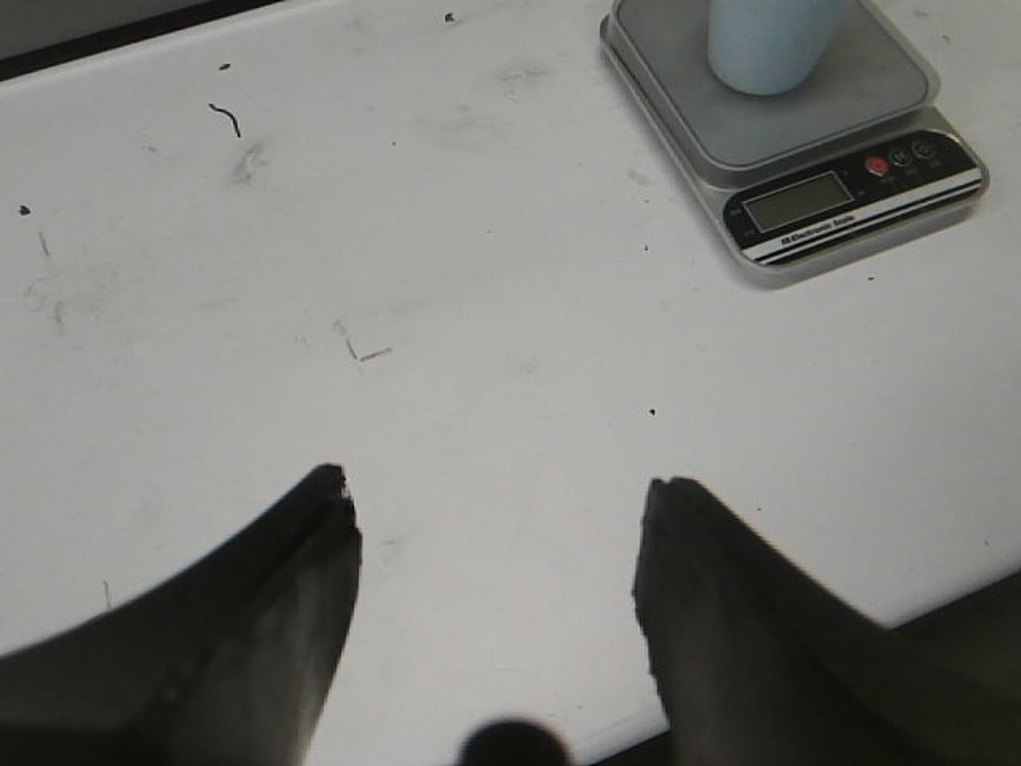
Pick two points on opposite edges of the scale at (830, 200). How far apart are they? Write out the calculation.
Physical size ≈ 14.6 cm
Edges: (687, 173), (902, 38)
Size in pixels = √((902 - 687)² + (173 - 38)²) = 254 px
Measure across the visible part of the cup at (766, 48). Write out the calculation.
Physical size ≈ 5.9 cm
Edges: (707, 48), (825, 48)
Size in pixels = 825 - 707 = 118 px
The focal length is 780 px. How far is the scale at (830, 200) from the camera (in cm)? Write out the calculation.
Depth = focal length · physical size / size in pixels = 780 · 14.6 / 254 = 44.8 cm
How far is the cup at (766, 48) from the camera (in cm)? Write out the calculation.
Depth = focal length · physical size / size in pixels = 780 · 5.9 / 118 = 39.0 cm
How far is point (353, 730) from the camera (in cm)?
32.1
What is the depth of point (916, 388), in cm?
38.1
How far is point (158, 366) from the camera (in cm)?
40.2
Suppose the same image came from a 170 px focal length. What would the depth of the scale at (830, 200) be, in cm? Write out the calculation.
Depth = focal length · physical size / size in pixels = 170 · 14.6 / 254 = 9.8 cm
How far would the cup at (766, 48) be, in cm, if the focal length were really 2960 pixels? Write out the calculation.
Depth = focal length · physical size / size in pixels = 2960 · 5.9 / 118 = 148.0 cm
